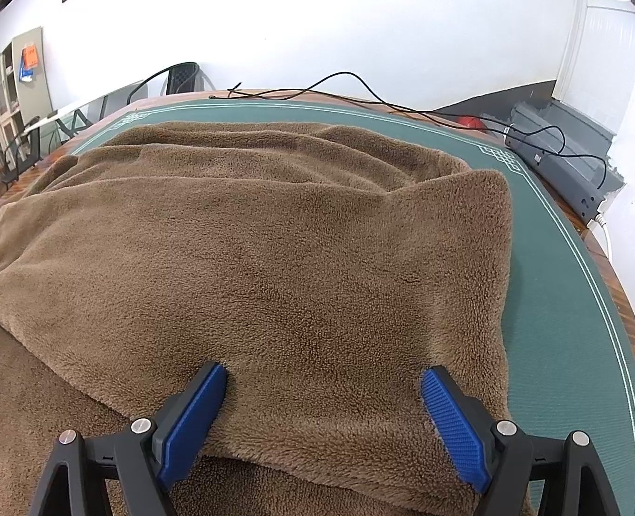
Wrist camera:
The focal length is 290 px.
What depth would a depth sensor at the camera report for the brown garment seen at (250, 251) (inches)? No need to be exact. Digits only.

6

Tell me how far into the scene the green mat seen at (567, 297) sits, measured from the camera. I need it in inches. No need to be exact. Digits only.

7

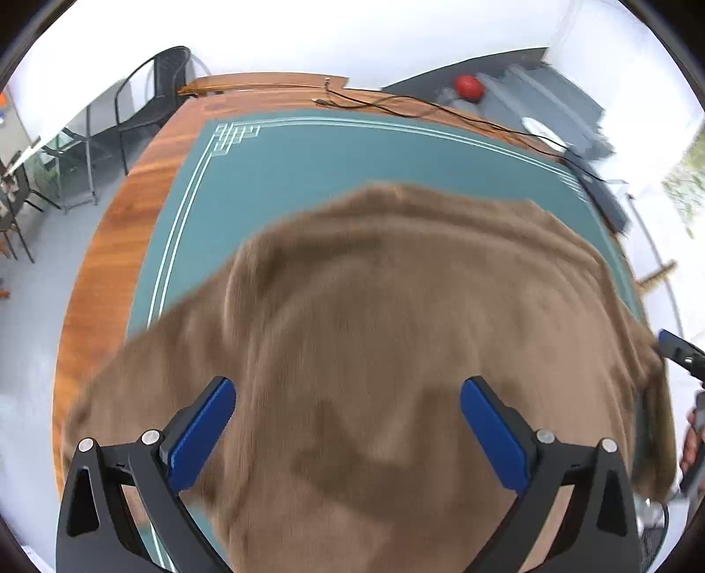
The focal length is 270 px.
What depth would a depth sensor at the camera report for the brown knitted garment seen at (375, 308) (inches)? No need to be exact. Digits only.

8

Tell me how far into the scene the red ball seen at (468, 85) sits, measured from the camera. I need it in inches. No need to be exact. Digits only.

50

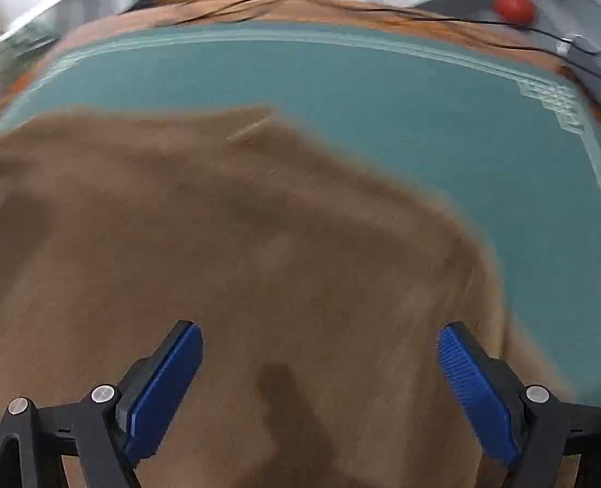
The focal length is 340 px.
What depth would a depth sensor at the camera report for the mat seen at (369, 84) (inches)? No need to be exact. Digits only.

10

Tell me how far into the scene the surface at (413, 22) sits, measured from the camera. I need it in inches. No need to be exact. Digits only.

12

